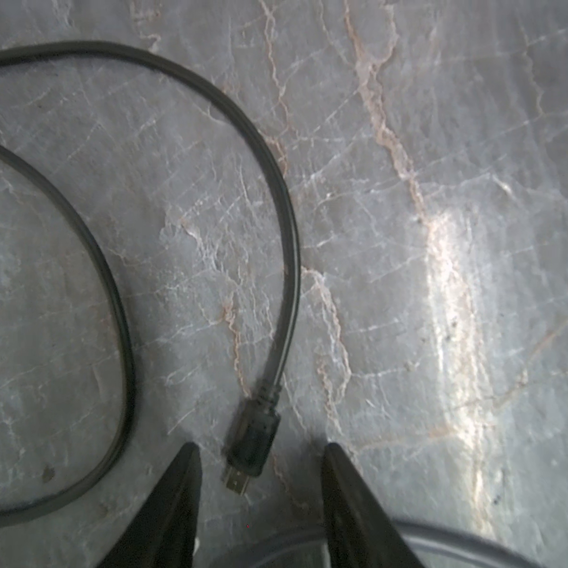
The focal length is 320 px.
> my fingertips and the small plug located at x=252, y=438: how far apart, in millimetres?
6 millimetres
